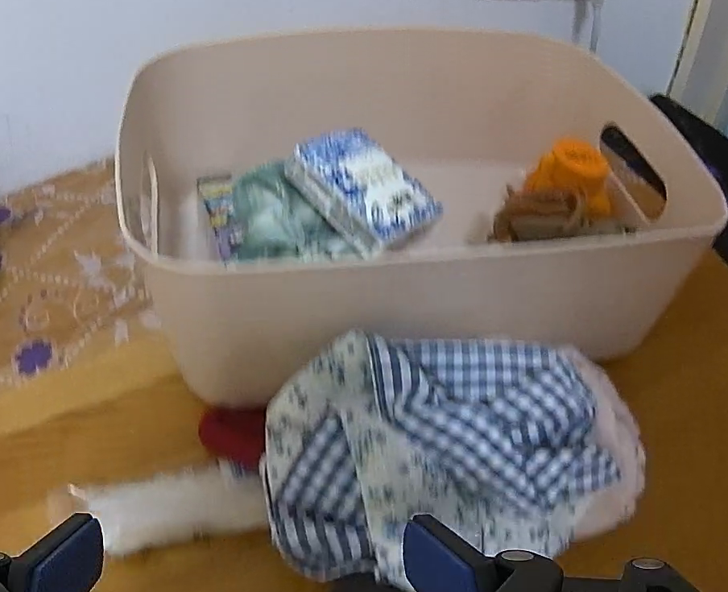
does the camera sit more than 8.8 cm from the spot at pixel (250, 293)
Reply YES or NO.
YES.

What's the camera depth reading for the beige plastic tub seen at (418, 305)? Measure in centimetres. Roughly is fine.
22 cm.

